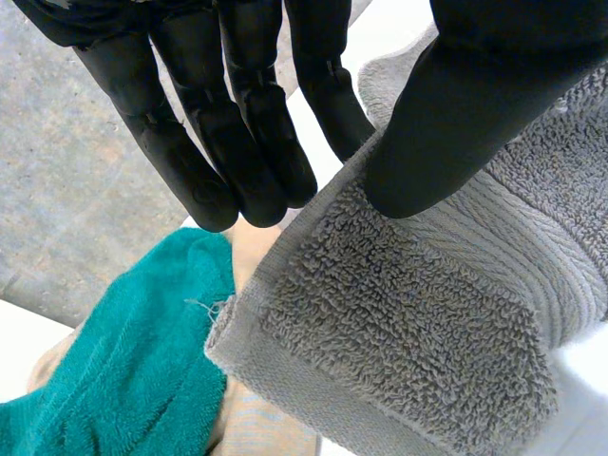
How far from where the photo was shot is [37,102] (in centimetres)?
46.3

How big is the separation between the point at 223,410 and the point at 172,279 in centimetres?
19.3

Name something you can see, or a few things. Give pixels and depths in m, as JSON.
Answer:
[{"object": "green cloth", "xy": [124, 352], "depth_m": 0.291}]

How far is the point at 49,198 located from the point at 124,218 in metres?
0.10

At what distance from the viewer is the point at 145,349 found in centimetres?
30.3

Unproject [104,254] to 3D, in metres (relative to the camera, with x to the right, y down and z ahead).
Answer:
(-0.308, 0.035, 0.572)

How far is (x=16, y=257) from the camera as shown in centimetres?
51.9

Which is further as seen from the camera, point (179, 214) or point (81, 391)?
point (179, 214)

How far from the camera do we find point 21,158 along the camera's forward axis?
47.8 centimetres

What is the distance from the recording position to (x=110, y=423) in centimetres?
24.8

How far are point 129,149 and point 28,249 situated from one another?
0.20 meters

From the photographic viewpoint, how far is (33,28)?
1.428 feet

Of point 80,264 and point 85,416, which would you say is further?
point 80,264

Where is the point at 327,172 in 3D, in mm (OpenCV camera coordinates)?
(22, -59, 374)

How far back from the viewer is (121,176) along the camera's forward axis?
541 mm

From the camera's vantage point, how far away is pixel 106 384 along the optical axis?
26.8 cm

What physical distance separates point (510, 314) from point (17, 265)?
0.62m

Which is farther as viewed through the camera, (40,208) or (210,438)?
(40,208)
